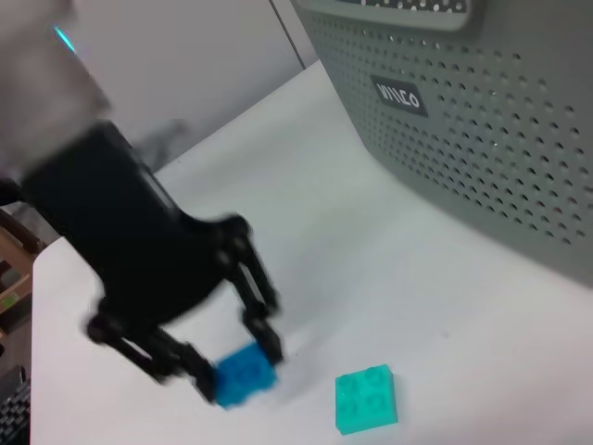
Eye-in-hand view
As for point [91, 183] and point [300, 369], the farther away is point [300, 369].
As for point [169, 35] and point [429, 84], the farther away is point [169, 35].
As for point [385, 309] and point [416, 45], the farther away is point [385, 309].
Between point [429, 84] and point [300, 369], the distance is nineteen centimetres.
The z-distance from the camera to point [521, 417] is twenty-six centimetres.
